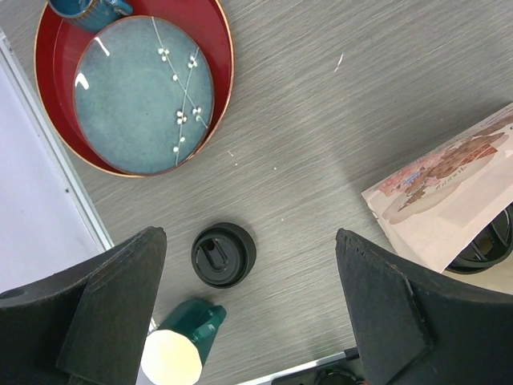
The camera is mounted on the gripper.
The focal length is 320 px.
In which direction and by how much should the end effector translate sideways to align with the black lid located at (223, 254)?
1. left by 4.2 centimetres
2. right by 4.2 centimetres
1
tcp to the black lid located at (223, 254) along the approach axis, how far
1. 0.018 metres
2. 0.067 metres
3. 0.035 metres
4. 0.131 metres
4
